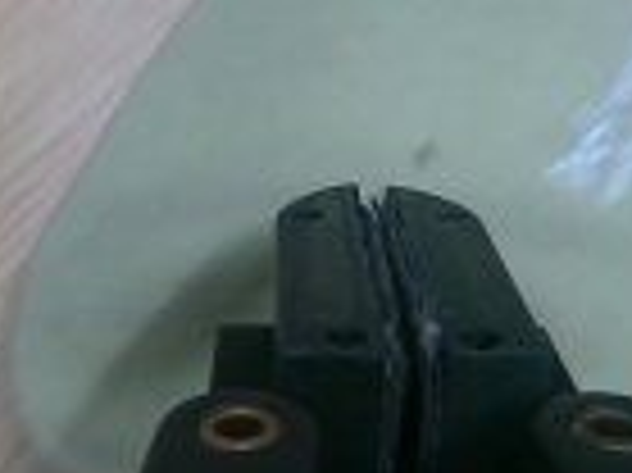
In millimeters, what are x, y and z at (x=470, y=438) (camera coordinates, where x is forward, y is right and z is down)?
(74, 11, 15)

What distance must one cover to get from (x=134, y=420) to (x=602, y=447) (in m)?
0.06

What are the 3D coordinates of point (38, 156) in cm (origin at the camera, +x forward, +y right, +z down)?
(12.7, -3.6, -1.0)

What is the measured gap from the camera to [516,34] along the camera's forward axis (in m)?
0.14

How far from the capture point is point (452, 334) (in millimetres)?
76

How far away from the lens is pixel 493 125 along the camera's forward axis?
13.7 centimetres

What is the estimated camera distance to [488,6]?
0.475 feet

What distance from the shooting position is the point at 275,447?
67 mm

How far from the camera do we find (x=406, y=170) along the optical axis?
0.13 meters

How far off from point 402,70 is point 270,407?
7.7 cm

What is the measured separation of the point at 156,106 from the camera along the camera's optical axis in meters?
0.13

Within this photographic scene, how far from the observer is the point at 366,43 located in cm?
14.0

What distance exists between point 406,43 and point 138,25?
3.8cm

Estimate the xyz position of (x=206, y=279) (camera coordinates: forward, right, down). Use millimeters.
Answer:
(123, -14, 5)

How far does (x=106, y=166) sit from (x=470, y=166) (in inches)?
1.90

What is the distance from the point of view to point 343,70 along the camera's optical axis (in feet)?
0.45
